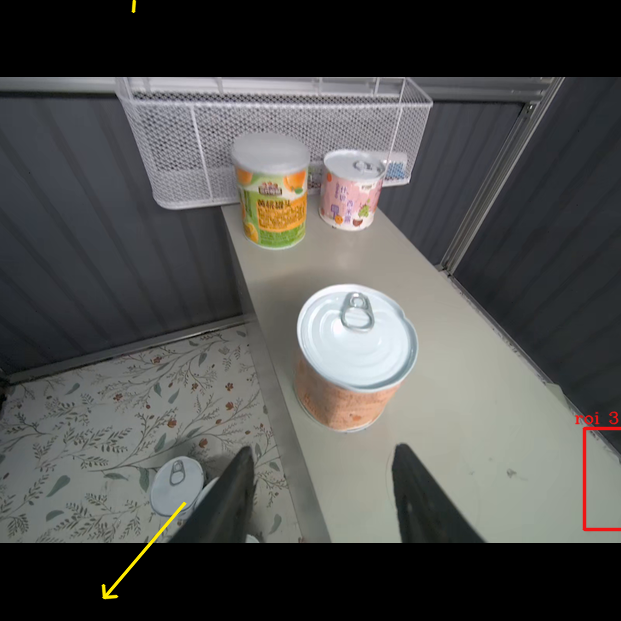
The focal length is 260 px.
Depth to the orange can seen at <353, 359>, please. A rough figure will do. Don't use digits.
fifteen centimetres

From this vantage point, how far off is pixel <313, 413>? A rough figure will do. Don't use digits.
eighteen centimetres

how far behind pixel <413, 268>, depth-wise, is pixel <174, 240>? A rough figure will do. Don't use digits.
twenty-one centimetres

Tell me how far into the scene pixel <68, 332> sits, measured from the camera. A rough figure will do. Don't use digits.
fifty-six centimetres

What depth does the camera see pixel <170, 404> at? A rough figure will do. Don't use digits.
fifty-four centimetres

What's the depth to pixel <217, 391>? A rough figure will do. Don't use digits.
fifty-six centimetres

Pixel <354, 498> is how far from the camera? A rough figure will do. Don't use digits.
sixteen centimetres

